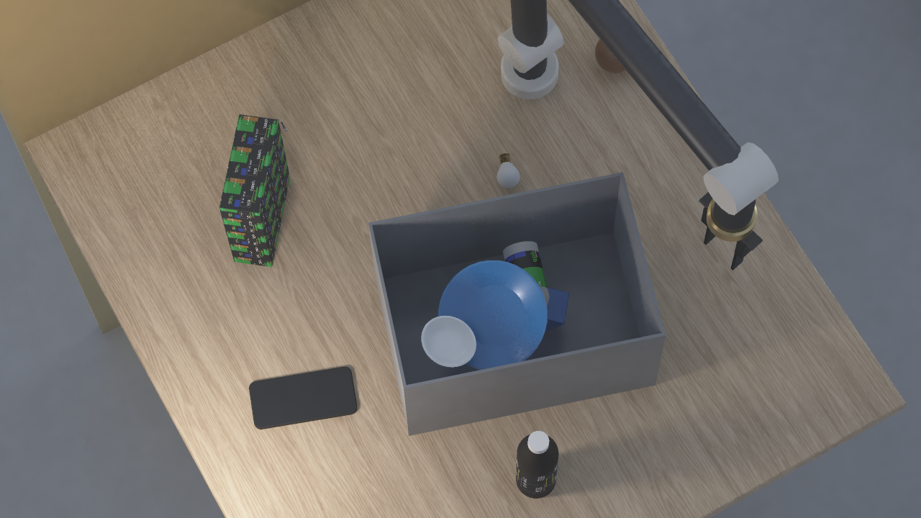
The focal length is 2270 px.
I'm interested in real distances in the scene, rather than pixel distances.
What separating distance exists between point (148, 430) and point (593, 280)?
3.889 ft

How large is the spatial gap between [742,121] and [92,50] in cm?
156.4

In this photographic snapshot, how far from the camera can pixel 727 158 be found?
3.11 metres

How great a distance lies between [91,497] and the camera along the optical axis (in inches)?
168.24

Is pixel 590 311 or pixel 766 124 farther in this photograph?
pixel 766 124

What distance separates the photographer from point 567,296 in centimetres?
338.6

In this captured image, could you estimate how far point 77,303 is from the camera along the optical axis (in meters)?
4.42

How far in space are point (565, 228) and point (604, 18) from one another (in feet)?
1.40

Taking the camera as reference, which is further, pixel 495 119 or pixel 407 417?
pixel 495 119

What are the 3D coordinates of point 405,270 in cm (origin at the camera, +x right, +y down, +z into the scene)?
(-8.4, 1.8, 348.8)

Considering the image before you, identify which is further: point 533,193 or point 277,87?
point 277,87

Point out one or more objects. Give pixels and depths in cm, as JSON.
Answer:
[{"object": "bulb", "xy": [507, 172], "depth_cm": 352.8}, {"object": "plate", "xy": [497, 311], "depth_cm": 331.5}]

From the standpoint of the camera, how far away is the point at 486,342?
3.32m

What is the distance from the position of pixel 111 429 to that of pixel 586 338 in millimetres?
1232

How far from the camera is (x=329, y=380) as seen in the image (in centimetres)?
343.3

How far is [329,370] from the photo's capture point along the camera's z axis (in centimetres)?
343.9

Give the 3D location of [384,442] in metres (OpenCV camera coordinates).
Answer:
(-0.114, 0.275, 3.404)

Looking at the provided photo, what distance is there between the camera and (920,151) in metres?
4.52
